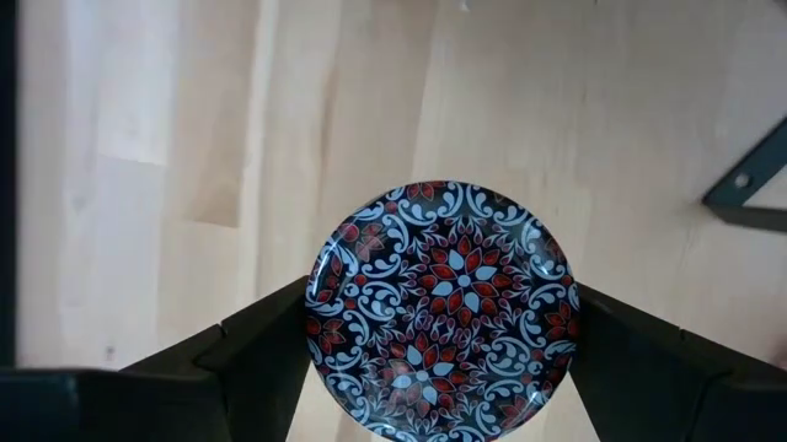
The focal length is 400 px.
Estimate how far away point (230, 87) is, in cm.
21.8
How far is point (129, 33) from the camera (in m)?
0.222
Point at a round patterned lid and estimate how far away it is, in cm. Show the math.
Location: (444, 296)
Opposite edges: (308, 311), (578, 311)
Size in the image = 578 - 308 = 270 px
True size ≈ 5.8 cm
Distance from the camera = focal length * true size / size in the image = 400 * 5.8 / 270 = 8.6 cm
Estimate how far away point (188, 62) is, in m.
0.219
